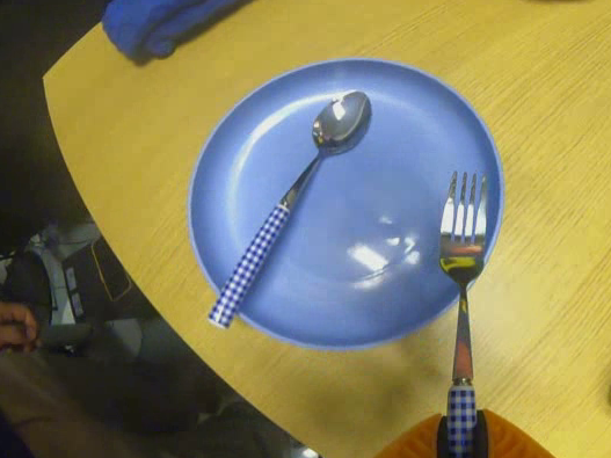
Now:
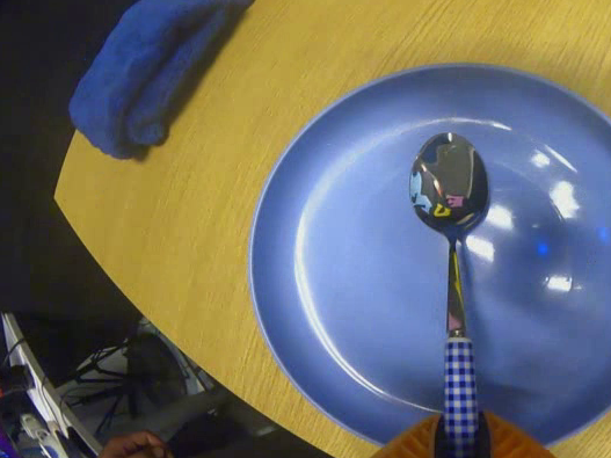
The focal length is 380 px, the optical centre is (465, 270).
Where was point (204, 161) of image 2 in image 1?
[191, 82]
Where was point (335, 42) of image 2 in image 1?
[327, 28]
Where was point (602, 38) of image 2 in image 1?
[511, 78]
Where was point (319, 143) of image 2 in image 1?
[284, 89]
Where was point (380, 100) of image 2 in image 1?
[338, 74]
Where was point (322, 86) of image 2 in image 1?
[303, 55]
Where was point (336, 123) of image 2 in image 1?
[302, 80]
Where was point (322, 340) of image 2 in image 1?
[219, 229]
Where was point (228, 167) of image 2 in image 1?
[207, 91]
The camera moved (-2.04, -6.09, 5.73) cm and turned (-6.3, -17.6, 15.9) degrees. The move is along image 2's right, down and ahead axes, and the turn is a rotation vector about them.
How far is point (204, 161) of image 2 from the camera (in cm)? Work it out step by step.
Same point in image 1: (191, 82)
Lens distortion: too large to triangulate
Depth ≈ 20.8 cm
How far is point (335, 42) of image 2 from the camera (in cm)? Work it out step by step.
Same point in image 1: (327, 28)
Lens distortion: too large to triangulate
Depth ≈ 19.1 cm
